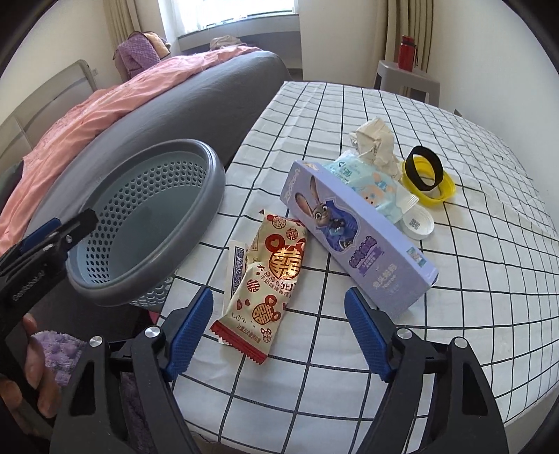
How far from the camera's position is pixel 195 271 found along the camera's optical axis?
178 millimetres

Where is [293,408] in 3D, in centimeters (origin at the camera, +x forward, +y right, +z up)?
(11.2, 0.9, -12.1)

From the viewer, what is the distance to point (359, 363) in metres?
0.128

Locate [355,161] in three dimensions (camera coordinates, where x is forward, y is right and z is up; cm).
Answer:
(19.6, 7.6, 7.2)

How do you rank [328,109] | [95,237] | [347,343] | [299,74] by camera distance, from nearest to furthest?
[347,343]
[95,237]
[328,109]
[299,74]

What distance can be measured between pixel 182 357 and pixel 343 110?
434mm

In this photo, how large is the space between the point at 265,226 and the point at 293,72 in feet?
8.103

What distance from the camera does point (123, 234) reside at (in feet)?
1.064

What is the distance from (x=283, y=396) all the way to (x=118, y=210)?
1.266 feet

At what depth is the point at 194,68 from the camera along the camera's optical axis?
53.0 centimetres

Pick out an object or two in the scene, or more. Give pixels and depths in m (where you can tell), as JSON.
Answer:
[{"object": "white lid", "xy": [418, 220], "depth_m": 0.195}, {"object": "cream snack wrapper", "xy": [271, 279], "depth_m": 0.154}, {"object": "light blue wipes pack", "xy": [374, 187], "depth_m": 0.184}, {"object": "crumpled tissue", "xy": [376, 143], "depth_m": 0.177}, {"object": "yellow ring", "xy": [445, 190]}, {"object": "thin blue-patterned packet", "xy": [236, 269], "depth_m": 0.166}]

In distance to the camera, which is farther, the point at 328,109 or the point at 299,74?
the point at 299,74

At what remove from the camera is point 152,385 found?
0.043 metres

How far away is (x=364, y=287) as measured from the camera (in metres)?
0.147

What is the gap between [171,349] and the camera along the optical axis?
0.064m

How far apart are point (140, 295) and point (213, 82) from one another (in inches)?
25.64

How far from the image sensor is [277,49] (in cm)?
166.4

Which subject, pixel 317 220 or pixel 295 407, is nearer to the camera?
pixel 295 407
